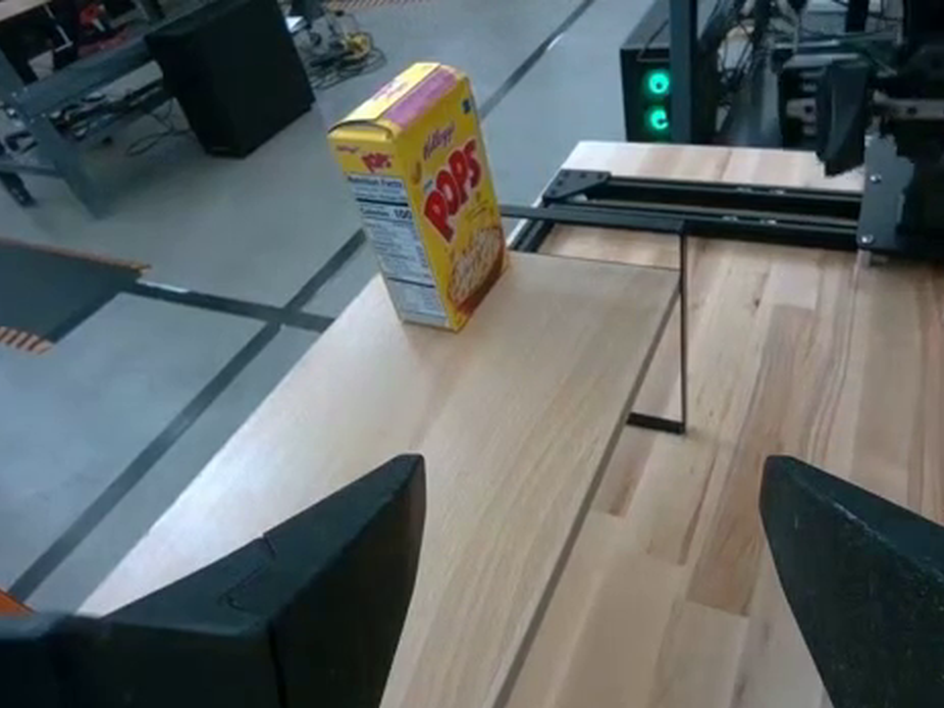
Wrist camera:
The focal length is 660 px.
How long do you think the yellow box at (408, 139) is? Don't use digits.
Thirteen centimetres
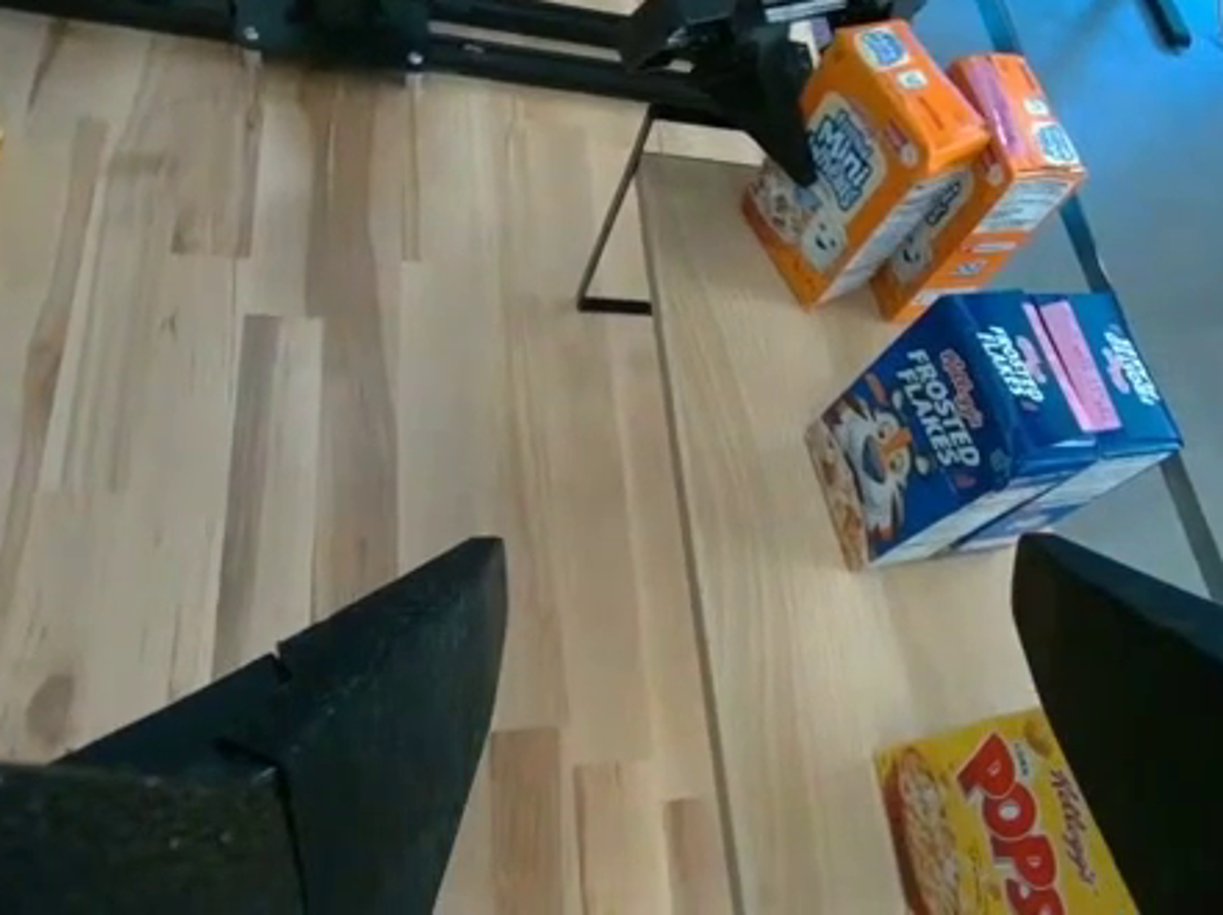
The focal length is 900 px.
How long do you think the orange box at (899, 134) is? Don't use digits.
Twelve centimetres
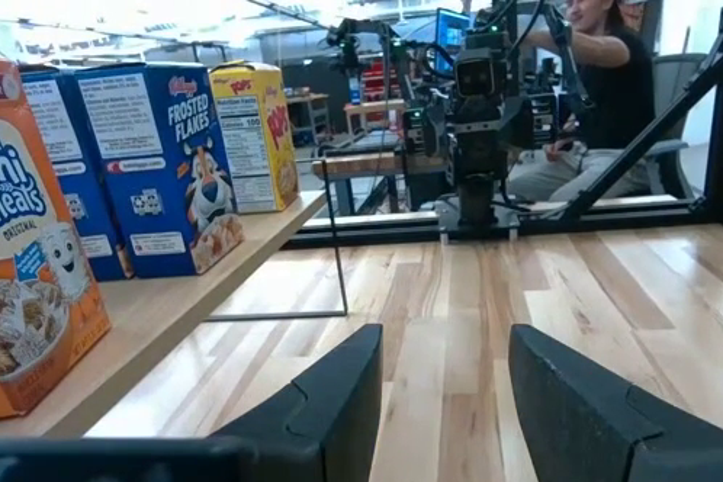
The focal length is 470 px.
How long do you think the blue box at (150, 106) is? Don't use digits.
Twelve centimetres
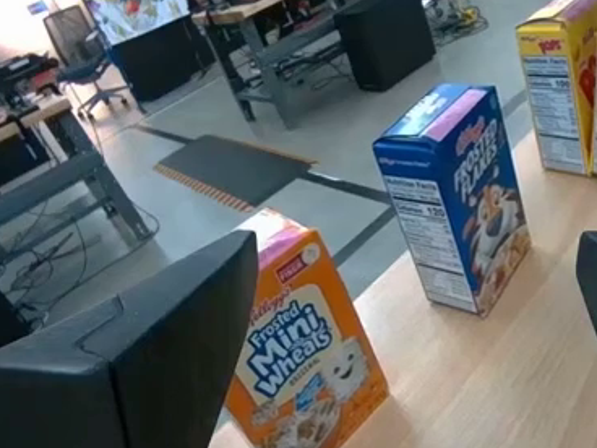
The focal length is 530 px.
How long do you think the blue cereal box at (443, 150) is? Don't use digits.
Thirteen centimetres
